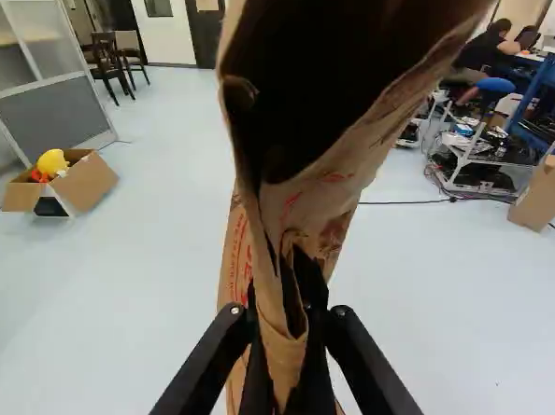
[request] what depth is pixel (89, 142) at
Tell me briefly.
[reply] 7.1 feet from the camera.
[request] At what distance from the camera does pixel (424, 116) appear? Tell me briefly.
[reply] 7.3 feet, roughly.
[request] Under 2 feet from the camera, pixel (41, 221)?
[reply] No
